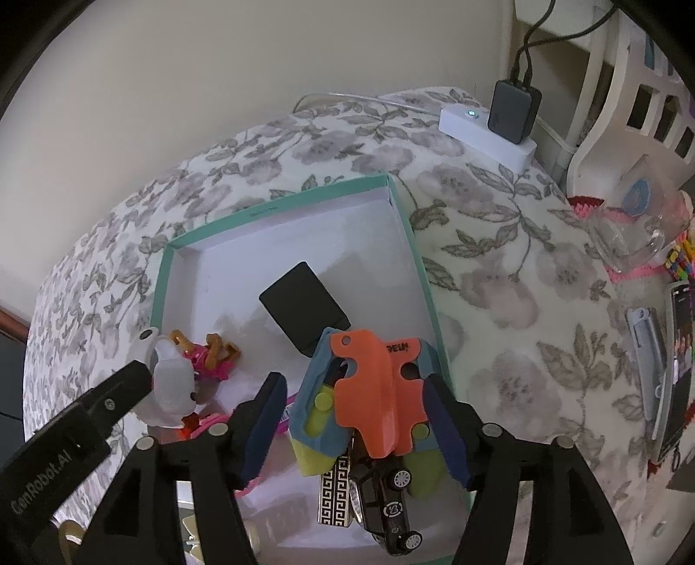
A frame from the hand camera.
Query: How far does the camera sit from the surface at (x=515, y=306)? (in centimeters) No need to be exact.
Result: 18cm
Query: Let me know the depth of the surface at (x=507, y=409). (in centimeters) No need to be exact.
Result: 15cm
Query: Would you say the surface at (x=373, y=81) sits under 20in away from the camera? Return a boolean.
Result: true
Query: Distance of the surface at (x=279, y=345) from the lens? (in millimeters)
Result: 195mm
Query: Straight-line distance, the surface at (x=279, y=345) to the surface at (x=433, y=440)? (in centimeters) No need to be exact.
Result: 13cm
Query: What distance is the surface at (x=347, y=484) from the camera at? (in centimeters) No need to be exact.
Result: 14cm
